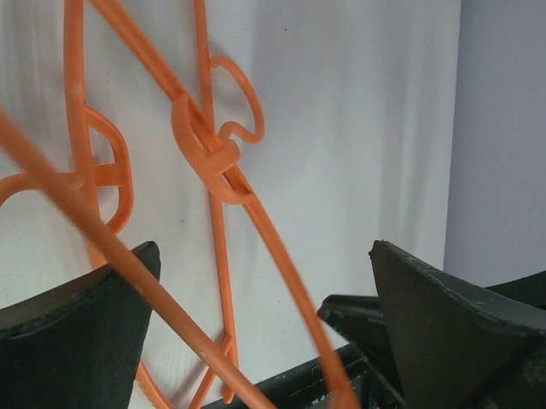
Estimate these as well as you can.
> So how far away from us is point (373, 70) in this picture? (in millimeters)
428 mm.
> So how far away from us is point (425, 316) in this picture? (in millimeters)
100 mm.
> So how far away from us is point (438, 141) in this picture? (in millimeters)
655 mm.
> So how far away from us is point (46, 144) in this picture? (in millimeters)
162 mm.
> So how far away from us is point (520, 335) in this picture? (in millimeters)
62 mm.
> So how far away from us is point (488, 247) in this picture? (in millimeters)
723 mm.
